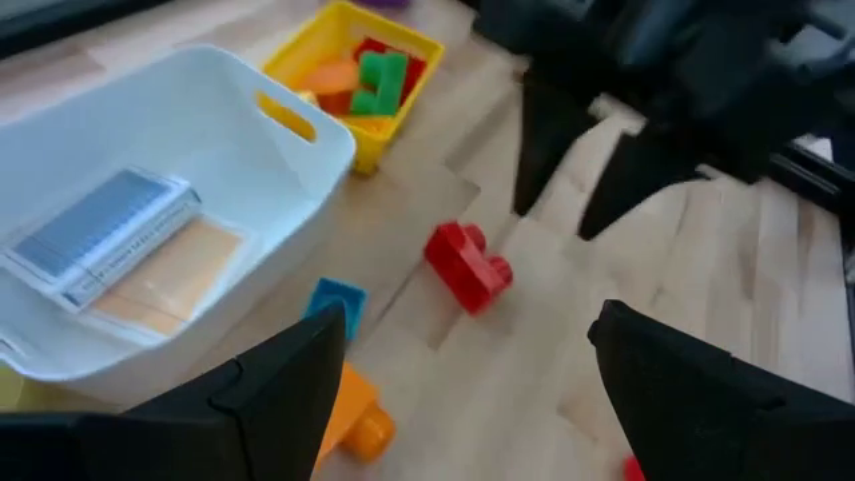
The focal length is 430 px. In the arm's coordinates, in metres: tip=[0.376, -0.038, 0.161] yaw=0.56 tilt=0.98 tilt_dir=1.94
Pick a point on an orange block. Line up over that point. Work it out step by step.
Orange block: pixel (361, 426)
Spot straight below the gripper: (378, 436)
Gap right in the image: about -0.009 m
Gap up in the image: about 0.004 m
Image right, in the arm's axes = (cos(yaw), sin(yaw)) = (cos(0.56), sin(0.56)) = (0.847, 0.531)
Image up, in the arm's axes = (-sin(yaw), cos(yaw)) = (-0.531, 0.847)
Move = gap right * image right + gap up * image up = -0.009 * (0.847, 0.531) + 0.004 * (-0.531, 0.847) = (-0.010, -0.001) m
New position = tip + move = (0.376, -0.038) + (-0.010, -0.001) = (0.366, -0.039) m
Distance to move = sqrt((-0.010)^2 + (-0.001)^2) = 0.010 m
Lined up already (within 0.02 m)? 0.010 < 0.02, so yes
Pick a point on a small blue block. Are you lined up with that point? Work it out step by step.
Small blue block: pixel (330, 289)
Spot straight below the gripper: (378, 436)
Gap right in the image: about -0.035 m
Gap up in the image: about 0.087 m
Image right, in the arm's axes = (cos(yaw), sin(yaw)) = (cos(0.56), sin(0.56)) = (0.847, 0.531)
Image up, in the arm's axes = (-sin(yaw), cos(yaw)) = (-0.531, 0.847)
Move = gap right * image right + gap up * image up = -0.035 * (0.847, 0.531) + 0.087 * (-0.531, 0.847) = (-0.076, 0.055) m
New position = tip + move = (0.376, -0.038) + (-0.076, 0.055) = (0.300, 0.017) m
Distance to move = sqrt((-0.076)^2 + 0.055^2) = 0.094 m
Lined up (within 0.02 m)? 0.094 >= 0.02, so no
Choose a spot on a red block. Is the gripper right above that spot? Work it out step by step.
Red block: pixel (476, 274)
Spot straight below the gripper: (378, 436)
Gap right in the image: about 0.060 m
Gap up in the image: about 0.104 m
Image right, in the arm's axes = (cos(yaw), sin(yaw)) = (cos(0.56), sin(0.56)) = (0.847, 0.531)
Image up, in the arm's axes = (-sin(yaw), cos(yaw)) = (-0.531, 0.847)
Move = gap right * image right + gap up * image up = 0.060 * (0.847, 0.531) + 0.104 * (-0.531, 0.847) = (-0.004, 0.120) m
New position = tip + move = (0.376, -0.038) + (-0.004, 0.120) = (0.372, 0.082) m
Distance to move = sqrt((-0.004)^2 + 0.120^2) = 0.120 m
Lined up (within 0.02 m)? 0.120 >= 0.02, so no
